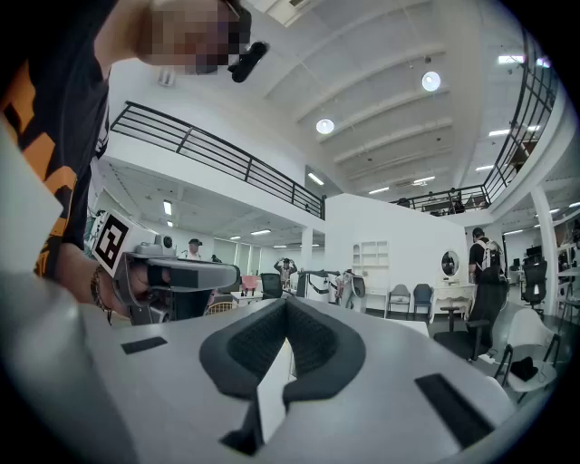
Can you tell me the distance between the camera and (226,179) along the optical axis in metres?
2.237

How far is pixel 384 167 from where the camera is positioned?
4367 millimetres

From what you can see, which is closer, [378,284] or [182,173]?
[182,173]

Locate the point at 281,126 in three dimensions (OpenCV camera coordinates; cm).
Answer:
(-24.7, -308.8, 351.2)

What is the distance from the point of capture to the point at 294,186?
3823mm

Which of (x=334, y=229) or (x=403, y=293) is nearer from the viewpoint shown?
(x=403, y=293)

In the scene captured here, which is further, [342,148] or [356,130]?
[342,148]

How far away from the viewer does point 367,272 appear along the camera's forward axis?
3.038 meters

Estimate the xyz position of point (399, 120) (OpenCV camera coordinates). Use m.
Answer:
(3.259, -3.237, 2.742)

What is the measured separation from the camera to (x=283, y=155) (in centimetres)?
359.4

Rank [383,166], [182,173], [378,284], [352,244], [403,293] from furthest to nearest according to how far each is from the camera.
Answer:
[383,166] > [352,244] > [378,284] > [403,293] > [182,173]

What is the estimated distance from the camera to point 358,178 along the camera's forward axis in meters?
5.404

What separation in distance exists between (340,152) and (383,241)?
3643 millimetres

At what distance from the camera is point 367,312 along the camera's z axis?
276.4cm

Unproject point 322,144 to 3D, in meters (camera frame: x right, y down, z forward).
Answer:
(1.189, -3.116, 4.459)

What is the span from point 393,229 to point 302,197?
8.688ft

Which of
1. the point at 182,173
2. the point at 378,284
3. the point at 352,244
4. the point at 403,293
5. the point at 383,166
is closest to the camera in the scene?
the point at 182,173

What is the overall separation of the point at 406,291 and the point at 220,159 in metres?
4.813

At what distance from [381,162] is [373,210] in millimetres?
2616

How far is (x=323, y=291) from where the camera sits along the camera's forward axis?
2774 millimetres

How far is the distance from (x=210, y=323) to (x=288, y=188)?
151.89 inches

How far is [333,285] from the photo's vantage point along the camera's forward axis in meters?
2.851

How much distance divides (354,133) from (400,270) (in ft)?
14.051
